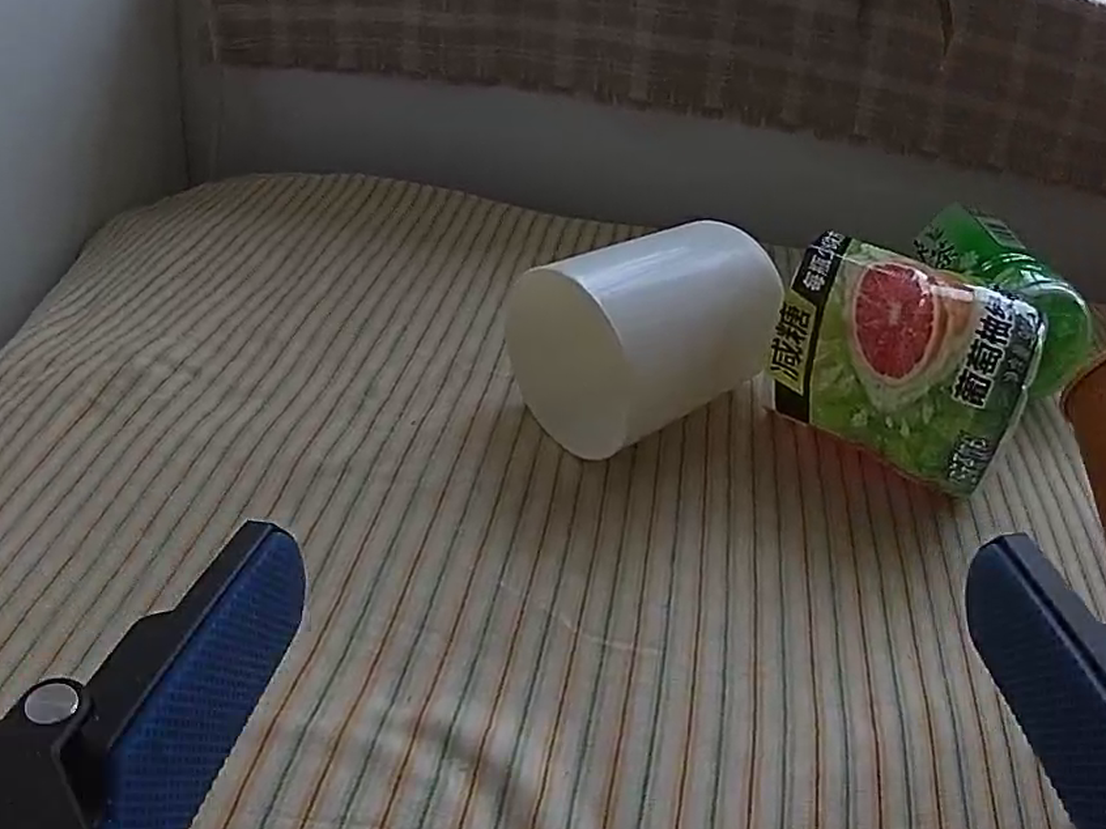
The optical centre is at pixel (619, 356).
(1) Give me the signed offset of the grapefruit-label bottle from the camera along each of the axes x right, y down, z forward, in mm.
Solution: [97, 19, 268]
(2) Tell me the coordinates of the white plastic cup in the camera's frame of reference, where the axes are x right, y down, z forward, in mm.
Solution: [4, 9, 265]
